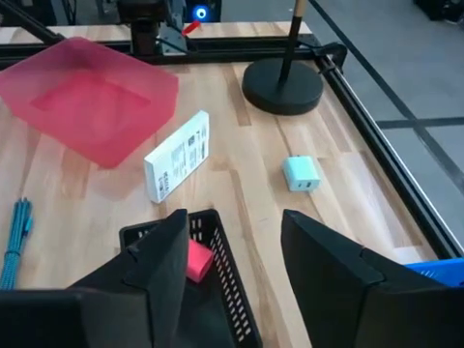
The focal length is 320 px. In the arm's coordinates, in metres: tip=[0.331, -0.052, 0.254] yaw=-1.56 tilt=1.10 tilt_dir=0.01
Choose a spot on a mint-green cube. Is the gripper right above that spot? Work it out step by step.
Mint-green cube: at (302, 175)
Spot straight below the gripper: below the image
Gap right in the image: about 0.120 m
Gap up in the image: about 0.241 m
Image right, in the arm's axes = (cos(yaw), sin(yaw)) = (cos(-1.56), sin(-1.56)) = (0.011, -1.000)
Image up, in the arm's axes = (-sin(yaw), cos(yaw)) = (1.000, 0.011)
Move = gap right * image right + gap up * image up = 0.120 * (0.011, -1.000) + 0.241 * (1.000, 0.011) = (0.242, -0.117) m
Goal = tip + move = (0.331, -0.052) + (0.242, -0.117) = (0.573, -0.169) m
Length of the move = sqrt(0.242^2 + (-0.117)^2) = 0.269 m
Lined up (within 0.02 m)? 0.269 >= 0.02, so no
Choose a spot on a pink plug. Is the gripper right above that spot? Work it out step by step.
Pink plug: at (200, 254)
Spot straight below the gripper: below the image
Gap right in the image: about -0.024 m
Gap up in the image: about 0.112 m
Image right, in the arm's axes = (cos(yaw), sin(yaw)) = (cos(-1.56), sin(-1.56)) = (0.011, -1.000)
Image up, in the arm's axes = (-sin(yaw), cos(yaw)) = (1.000, 0.011)
Move = gap right * image right + gap up * image up = -0.024 * (0.011, -1.000) + 0.112 * (1.000, 0.011) = (0.112, 0.025) m
Goal = tip + move = (0.331, -0.052) + (0.112, 0.025) = (0.443, -0.027) m
Length of the move = sqrt(0.112^2 + 0.025^2) = 0.115 m
Lined up (within 0.02 m)? 0.115 >= 0.02, so no
